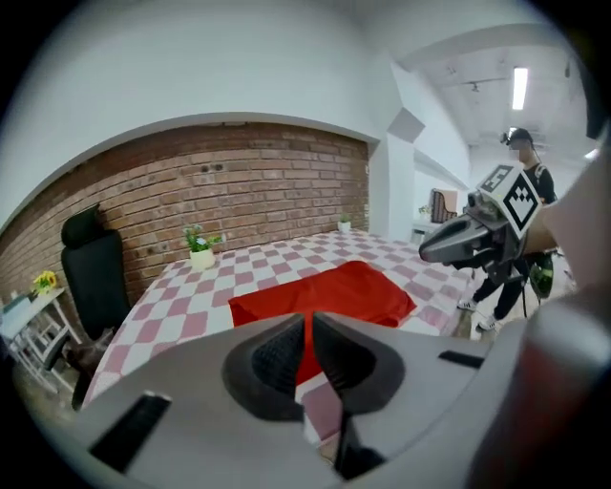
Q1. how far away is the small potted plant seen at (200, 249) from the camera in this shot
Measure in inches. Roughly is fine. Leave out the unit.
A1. 20

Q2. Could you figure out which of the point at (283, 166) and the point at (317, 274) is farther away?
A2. point at (283, 166)

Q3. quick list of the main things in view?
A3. gripper jaws, red cloth, checkered table, potted plants, black chair, brick wall, person, another gripper

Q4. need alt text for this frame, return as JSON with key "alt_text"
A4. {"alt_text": "Fisheye view over gripper jaws toward a red cloth on a pink and white checkered table, with a brick wall behind and a person standing at the right."}

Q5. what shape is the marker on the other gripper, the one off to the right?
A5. It's a square black-and-white tag, seen tilted like a diamond.

